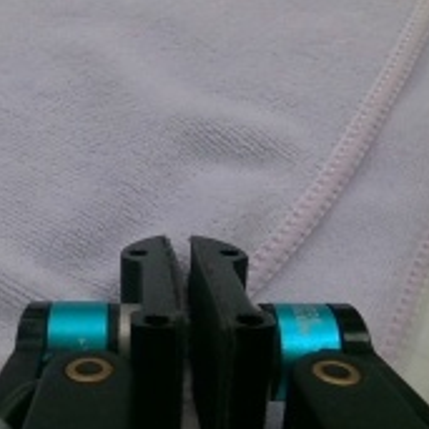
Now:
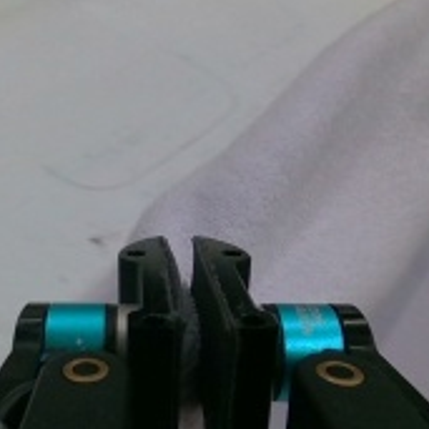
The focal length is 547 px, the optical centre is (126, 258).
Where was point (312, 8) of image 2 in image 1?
out of view
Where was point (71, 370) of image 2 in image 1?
on the gripper
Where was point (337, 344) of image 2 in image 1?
on the gripper
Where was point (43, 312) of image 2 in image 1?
on the gripper
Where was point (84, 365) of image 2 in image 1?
on the gripper
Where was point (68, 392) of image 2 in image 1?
on the gripper
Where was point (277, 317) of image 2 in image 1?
on the gripper
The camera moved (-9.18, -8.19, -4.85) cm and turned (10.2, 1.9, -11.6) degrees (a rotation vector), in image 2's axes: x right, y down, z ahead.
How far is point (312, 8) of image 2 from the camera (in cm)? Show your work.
Match in image 1: out of view, so can't triangulate
Depth ≈ 44.8 cm
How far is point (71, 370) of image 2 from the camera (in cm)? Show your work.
Match in image 1: it moves with the camera, so can't triangulate
Depth ≈ 7.1 cm
